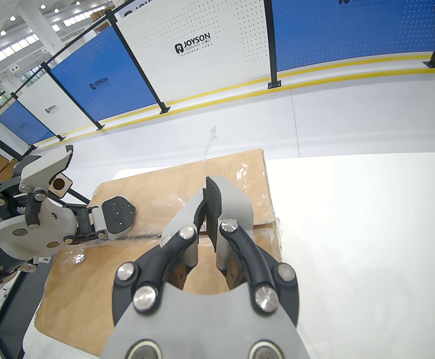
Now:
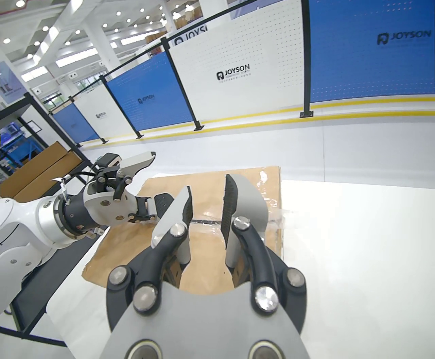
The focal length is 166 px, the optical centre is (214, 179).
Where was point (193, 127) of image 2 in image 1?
[159, 110]
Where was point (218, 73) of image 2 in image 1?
[176, 46]
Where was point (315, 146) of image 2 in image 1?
[286, 117]
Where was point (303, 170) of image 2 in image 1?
[276, 142]
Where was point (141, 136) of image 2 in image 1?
[102, 126]
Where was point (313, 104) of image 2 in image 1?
[280, 73]
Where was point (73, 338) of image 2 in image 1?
out of view
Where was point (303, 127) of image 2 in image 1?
[272, 99]
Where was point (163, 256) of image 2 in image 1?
on the gripper
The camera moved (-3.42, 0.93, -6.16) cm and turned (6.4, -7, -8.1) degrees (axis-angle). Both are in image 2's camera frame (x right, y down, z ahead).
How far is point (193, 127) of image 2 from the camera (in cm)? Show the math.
In image 1: (159, 110)
Lens distortion: small
Corrected for the turn = (159, 110) rotated by (-6.4, 7, 8.1) degrees = (191, 127)
Disparity in x = 191 - 193 = -2 px, too small to triangulate
Depth by eye ≈ 248.5 cm
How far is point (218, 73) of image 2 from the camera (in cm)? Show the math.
In image 1: (176, 46)
Lens distortion: too large to triangulate
Depth by eye ≈ 188.7 cm
